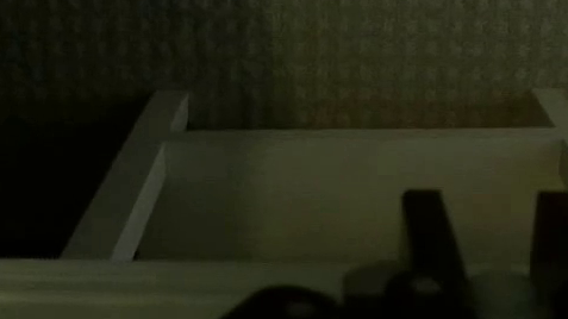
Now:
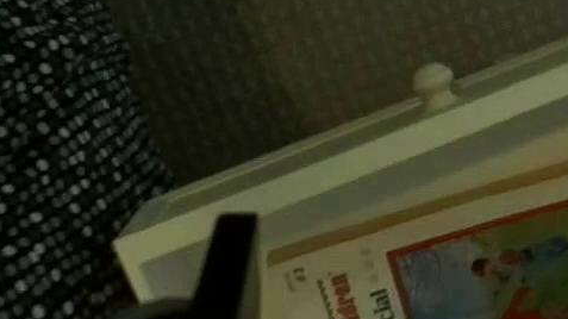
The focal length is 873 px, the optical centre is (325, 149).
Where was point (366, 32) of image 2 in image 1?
out of view
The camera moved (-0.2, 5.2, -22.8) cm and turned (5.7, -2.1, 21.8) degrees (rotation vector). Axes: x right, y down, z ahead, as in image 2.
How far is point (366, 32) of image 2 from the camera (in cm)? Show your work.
Same point in image 1: out of view, so can't triangulate
Depth ~ 96.7 cm
